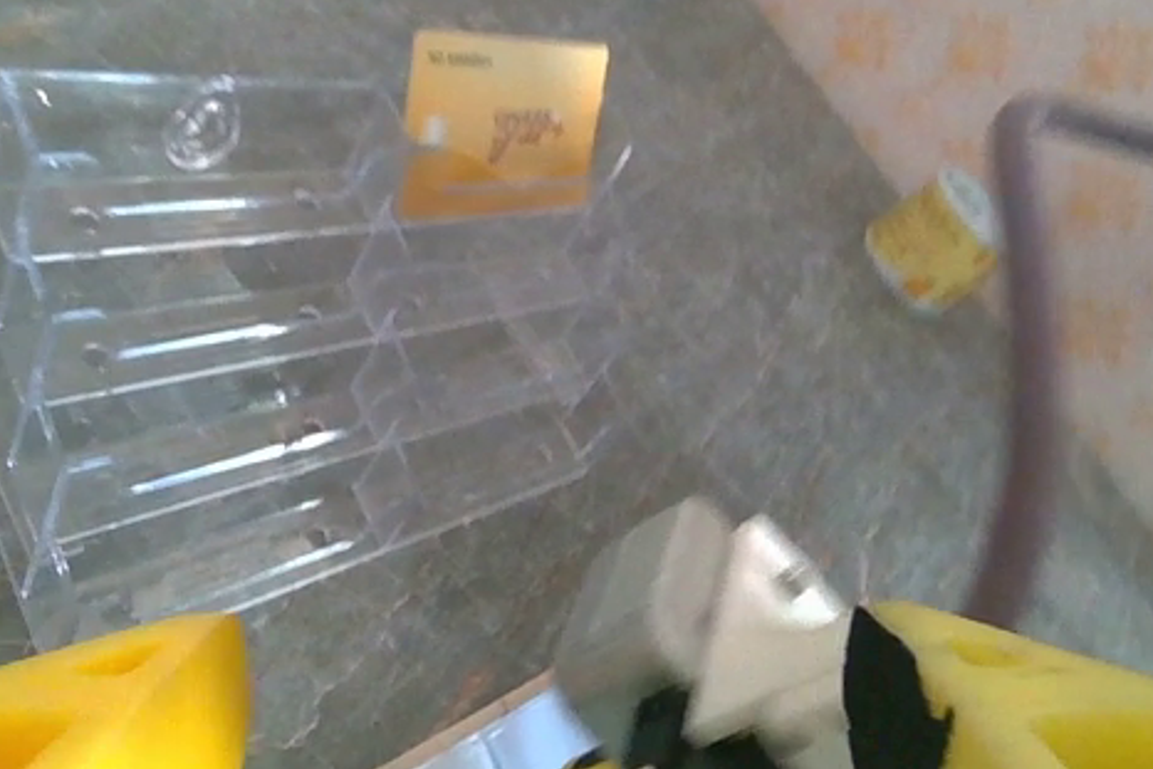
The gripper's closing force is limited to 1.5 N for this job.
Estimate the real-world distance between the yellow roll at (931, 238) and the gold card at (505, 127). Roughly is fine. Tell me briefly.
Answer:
Just about 39 centimeters.
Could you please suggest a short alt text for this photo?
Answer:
A robot gripper's view of a cluttered grey surface with several items on it.
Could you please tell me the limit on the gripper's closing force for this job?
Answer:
1.5 N
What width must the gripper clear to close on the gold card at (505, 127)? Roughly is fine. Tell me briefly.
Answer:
Something like 6 centimeters.
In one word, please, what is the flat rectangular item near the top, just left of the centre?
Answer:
Card
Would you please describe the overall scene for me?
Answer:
The photo looks down on a mottled grey surface, with yellow gripper fingers showing along the bottom edge. A clear plastic rack with several tiers fills much of the left side, beside a gold card. A small yellow cylindrical item and a blurry dark cable-like strip are on the right, and a blurry pale object sits near the bottom.
